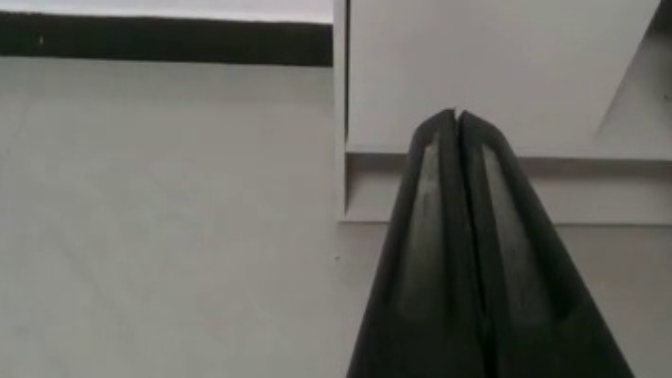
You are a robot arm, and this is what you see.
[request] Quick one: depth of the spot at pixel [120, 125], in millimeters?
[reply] 642
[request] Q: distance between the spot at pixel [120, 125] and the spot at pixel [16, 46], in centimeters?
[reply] 14.8
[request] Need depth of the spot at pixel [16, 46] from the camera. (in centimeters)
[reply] 67.4
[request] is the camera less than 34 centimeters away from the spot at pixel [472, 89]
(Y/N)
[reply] N
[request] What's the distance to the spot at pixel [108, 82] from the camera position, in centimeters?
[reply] 66.9
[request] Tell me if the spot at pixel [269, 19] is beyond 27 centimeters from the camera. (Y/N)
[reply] Y
